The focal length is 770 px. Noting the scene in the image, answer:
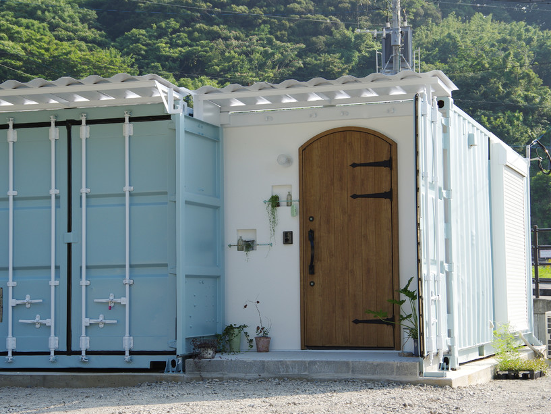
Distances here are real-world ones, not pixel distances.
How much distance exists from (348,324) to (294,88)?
8.31 ft

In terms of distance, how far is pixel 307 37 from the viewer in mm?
56153

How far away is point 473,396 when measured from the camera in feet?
21.6

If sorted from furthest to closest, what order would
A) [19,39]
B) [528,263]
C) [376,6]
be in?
[376,6] → [19,39] → [528,263]

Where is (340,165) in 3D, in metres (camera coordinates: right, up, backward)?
(0.69, 0.45, -8.29)

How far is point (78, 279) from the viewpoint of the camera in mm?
7928

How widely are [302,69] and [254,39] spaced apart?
5023 mm

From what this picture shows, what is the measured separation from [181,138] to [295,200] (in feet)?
4.91

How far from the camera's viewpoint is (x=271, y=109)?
845 cm

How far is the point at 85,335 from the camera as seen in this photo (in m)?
7.83

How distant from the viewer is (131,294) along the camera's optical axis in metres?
7.82

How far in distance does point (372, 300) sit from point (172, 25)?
44275 millimetres

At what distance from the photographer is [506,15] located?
75174mm

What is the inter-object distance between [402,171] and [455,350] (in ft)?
6.24

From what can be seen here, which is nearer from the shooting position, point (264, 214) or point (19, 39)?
point (264, 214)

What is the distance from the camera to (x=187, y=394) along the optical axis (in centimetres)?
672

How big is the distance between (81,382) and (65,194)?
1928mm

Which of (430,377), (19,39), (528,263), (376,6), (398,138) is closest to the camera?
(430,377)

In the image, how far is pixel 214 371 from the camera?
24.4ft

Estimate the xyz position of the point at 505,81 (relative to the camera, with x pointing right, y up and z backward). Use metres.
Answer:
(16.50, 9.00, -55.76)

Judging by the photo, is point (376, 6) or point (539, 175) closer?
point (539, 175)

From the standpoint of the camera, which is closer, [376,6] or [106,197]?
[106,197]

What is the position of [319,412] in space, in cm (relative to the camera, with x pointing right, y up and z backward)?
(33, -154, -577)
